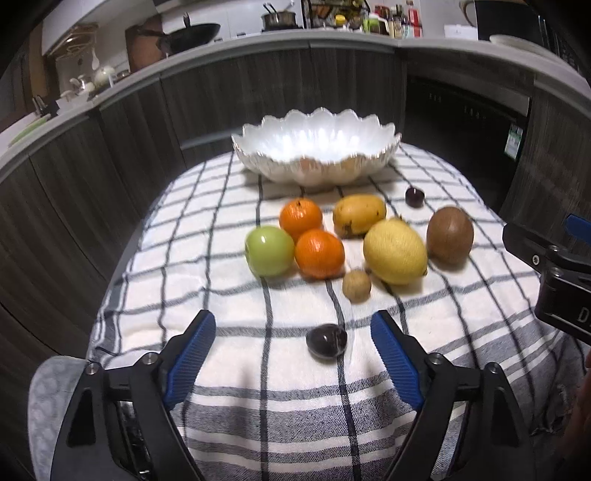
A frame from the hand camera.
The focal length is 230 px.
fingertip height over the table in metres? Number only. 0.054
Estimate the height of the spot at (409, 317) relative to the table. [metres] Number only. 0.000
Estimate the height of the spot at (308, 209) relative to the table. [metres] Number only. 0.031
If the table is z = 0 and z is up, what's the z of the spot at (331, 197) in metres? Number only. 0.000
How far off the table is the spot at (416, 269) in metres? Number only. 0.032
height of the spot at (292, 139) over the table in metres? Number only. 0.023
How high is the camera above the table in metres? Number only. 0.171
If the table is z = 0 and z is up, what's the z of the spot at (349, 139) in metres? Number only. 0.023
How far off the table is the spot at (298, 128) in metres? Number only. 0.041
